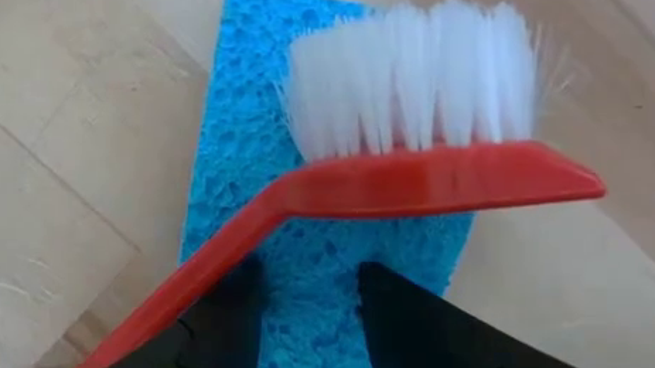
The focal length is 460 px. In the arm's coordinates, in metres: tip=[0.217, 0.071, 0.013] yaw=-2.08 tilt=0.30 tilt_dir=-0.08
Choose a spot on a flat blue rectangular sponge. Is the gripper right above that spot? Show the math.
Flat blue rectangular sponge: at (309, 285)
Spot straight below the gripper: (314, 279)
Offset right in the image ≈ -0.001 m
Offset up in the image ≈ -0.002 m
Image right, in the arm's axes = (cos(yaw), sin(yaw)) = (cos(-2.08), sin(-2.08)) = (-0.487, -0.873)
Image up, in the arm's axes = (-sin(yaw), cos(yaw)) = (0.873, -0.487)
Move = offset right · image right + offset up · image up = -0.001 · (-0.487, -0.873) + (-0.002) · (0.873, -0.487) = (-0.001, 0.002) m
Target = tip + move = (0.217, 0.071) + (-0.001, 0.002) = (0.216, 0.073) m
Length of the move = √((-0.001)² + 0.002²) = 0.002 m
Lined up (within 0.02 m)? 0.002 < 0.02, so yes
